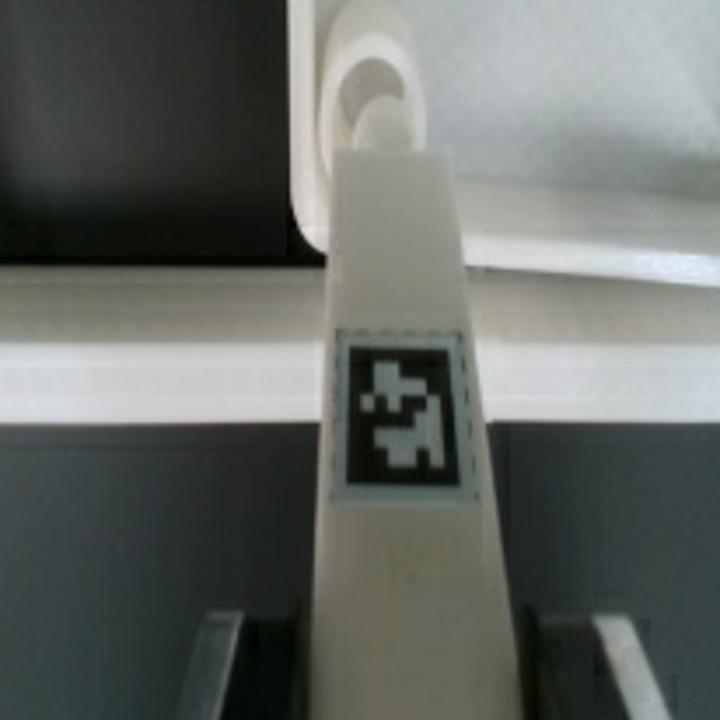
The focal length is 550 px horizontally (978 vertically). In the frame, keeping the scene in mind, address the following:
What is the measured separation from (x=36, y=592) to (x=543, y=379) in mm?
250

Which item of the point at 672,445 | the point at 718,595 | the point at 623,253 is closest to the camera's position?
the point at 623,253

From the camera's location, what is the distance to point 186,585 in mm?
279

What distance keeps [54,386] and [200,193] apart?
0.07m

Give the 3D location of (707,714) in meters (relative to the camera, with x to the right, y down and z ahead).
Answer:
(0.203, 0.117, 0.317)

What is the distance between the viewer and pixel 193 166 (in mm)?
206

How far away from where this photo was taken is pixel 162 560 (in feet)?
0.90

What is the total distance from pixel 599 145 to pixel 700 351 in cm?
5.7

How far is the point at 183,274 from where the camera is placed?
0.22m

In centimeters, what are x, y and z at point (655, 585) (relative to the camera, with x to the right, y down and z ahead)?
(15.2, 6.5, 28.1)

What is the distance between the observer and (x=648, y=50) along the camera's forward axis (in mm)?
190

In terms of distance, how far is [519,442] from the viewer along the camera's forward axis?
249mm

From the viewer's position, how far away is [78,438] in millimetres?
249

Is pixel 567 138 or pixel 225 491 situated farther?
pixel 225 491

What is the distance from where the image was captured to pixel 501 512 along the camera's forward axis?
10.37 inches

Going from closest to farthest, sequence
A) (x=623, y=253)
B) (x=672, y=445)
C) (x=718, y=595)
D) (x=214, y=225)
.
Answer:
1. (x=623, y=253)
2. (x=214, y=225)
3. (x=672, y=445)
4. (x=718, y=595)

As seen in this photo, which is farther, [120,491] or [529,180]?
[120,491]

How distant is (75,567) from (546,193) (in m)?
0.24

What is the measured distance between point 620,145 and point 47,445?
0.25 m

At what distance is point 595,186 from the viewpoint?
0.675ft

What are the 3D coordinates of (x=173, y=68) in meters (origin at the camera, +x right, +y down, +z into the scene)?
(-0.065, -0.057, 0.194)

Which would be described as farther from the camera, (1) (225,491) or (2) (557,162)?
(1) (225,491)

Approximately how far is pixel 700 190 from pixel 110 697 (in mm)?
317
